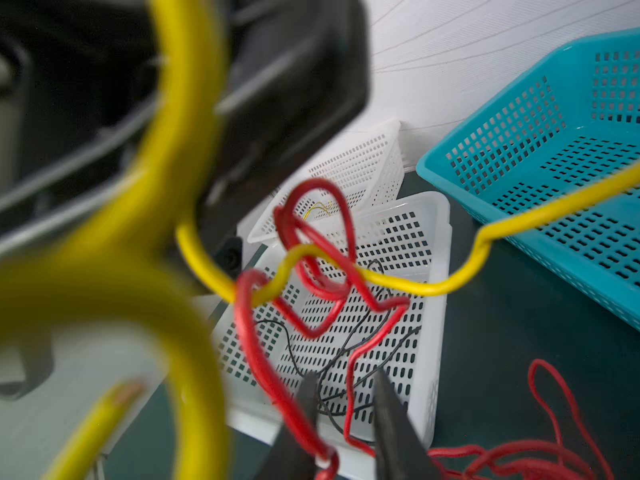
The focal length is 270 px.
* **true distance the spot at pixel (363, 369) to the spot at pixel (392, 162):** 34.6 cm
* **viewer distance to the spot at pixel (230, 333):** 43.0 cm
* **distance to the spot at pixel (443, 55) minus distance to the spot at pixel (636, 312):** 29.4 cm
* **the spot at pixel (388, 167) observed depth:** 48.5 cm
